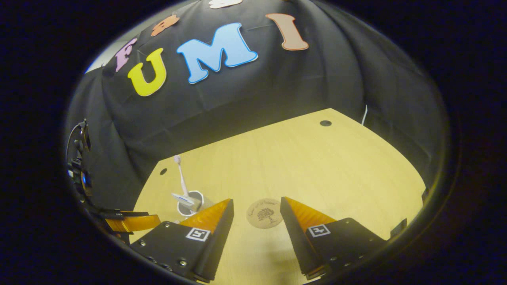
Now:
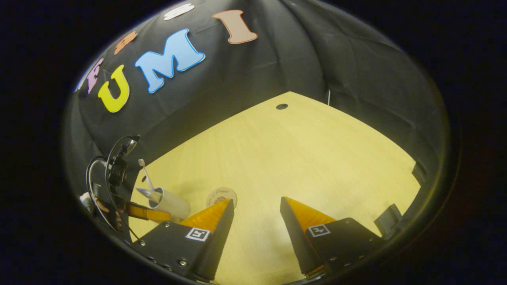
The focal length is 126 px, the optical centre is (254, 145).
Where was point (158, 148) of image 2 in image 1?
[185, 141]
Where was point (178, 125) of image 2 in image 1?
[214, 122]
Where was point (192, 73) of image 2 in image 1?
[241, 71]
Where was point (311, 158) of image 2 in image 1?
[354, 177]
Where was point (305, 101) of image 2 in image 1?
[347, 120]
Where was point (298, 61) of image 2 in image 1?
[343, 79]
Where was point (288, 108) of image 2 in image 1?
[331, 126]
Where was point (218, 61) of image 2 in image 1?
[269, 64]
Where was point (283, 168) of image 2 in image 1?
[329, 185]
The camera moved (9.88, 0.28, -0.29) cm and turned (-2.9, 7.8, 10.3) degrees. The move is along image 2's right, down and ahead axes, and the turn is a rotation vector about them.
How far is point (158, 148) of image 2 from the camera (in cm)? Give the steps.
In image 1: (185, 141)
Lens distortion: too large to triangulate
Depth ~ 64.9 cm
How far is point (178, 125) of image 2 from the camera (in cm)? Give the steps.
In image 1: (214, 122)
Lens distortion: too large to triangulate
Depth ~ 60.4 cm
